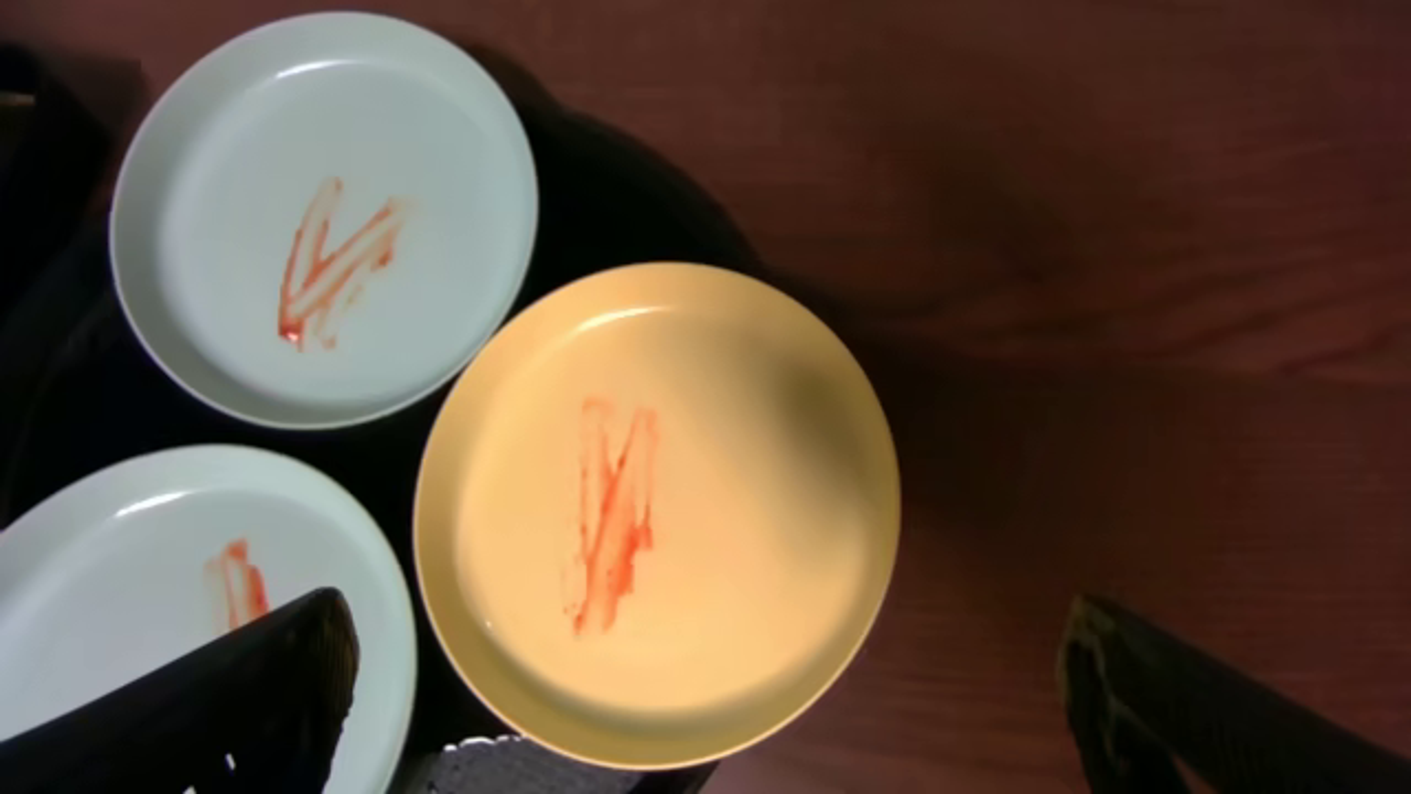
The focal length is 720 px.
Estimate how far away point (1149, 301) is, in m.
0.309
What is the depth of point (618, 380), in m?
0.290
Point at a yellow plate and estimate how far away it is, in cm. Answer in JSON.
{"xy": [658, 512], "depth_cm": 27.5}
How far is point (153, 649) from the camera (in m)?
0.282
